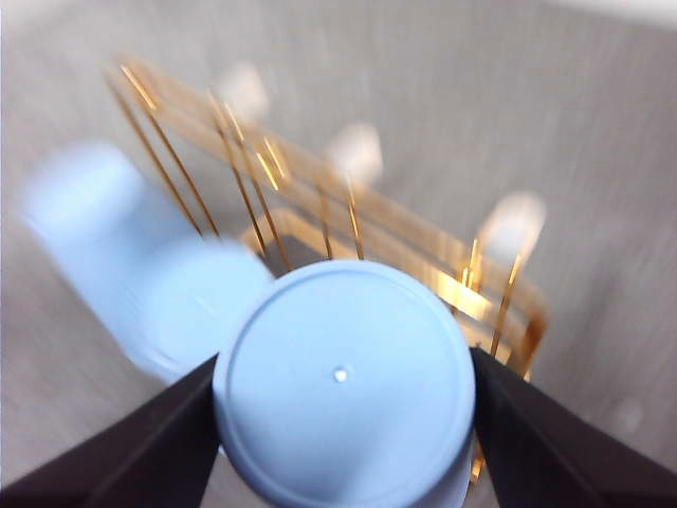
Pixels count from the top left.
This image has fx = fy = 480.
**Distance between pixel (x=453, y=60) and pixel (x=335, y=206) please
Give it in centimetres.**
20.8

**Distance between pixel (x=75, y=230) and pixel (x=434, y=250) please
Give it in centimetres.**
23.6

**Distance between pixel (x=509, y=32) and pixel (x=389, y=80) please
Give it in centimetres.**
13.6

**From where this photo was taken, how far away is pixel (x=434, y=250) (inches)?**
14.1

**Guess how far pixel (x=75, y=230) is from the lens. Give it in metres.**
0.219

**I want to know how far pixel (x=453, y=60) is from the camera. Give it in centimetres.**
48.0

